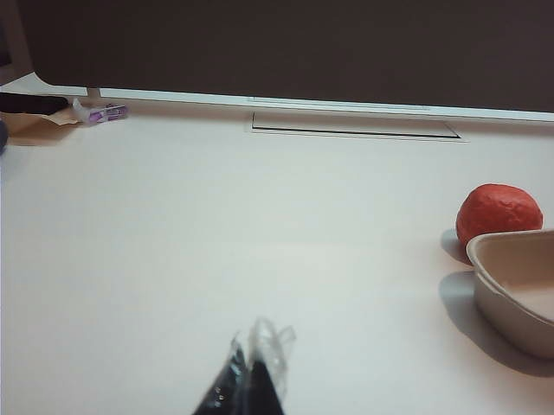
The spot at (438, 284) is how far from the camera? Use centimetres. 35.8 centimetres
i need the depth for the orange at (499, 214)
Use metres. 0.360 metres
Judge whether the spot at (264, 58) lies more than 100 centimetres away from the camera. nope
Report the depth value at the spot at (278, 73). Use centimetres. 76.5 centimetres
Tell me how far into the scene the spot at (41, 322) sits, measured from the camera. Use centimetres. 29.1 centimetres
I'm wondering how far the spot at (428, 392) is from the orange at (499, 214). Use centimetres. 18.3 centimetres
